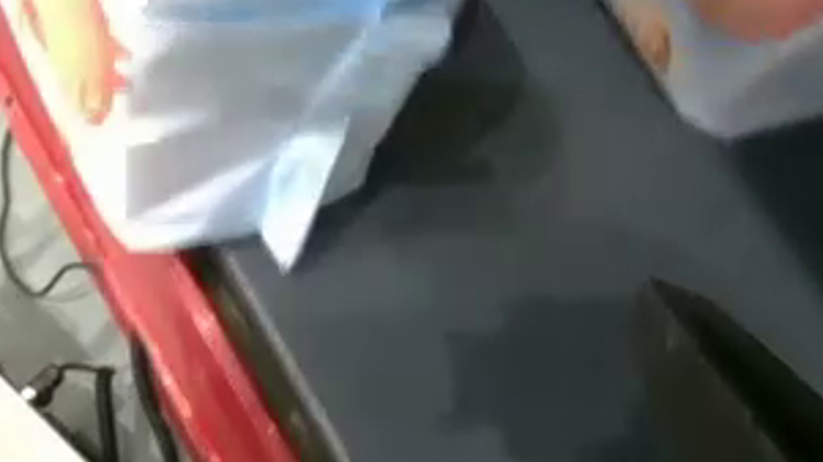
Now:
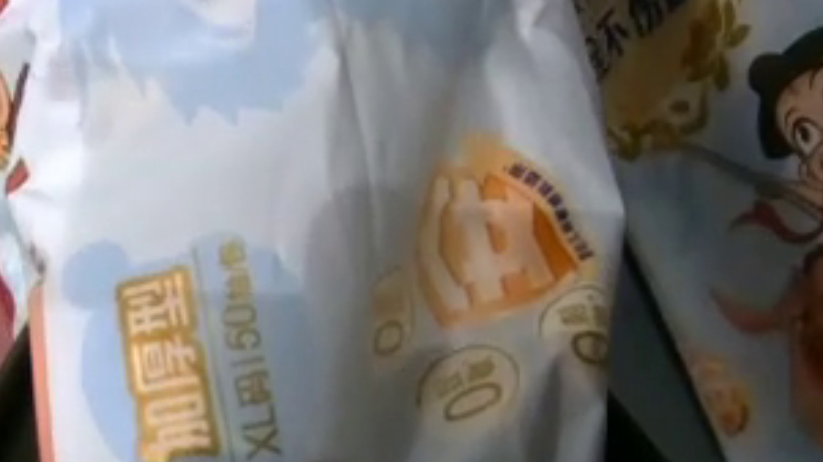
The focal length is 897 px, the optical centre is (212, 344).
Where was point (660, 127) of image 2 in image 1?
out of view
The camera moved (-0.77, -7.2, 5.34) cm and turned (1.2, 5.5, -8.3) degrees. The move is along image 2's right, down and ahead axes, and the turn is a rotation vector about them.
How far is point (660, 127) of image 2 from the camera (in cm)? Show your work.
Same point in image 1: out of view, so can't triangulate
Depth by eye ≈ 17.5 cm
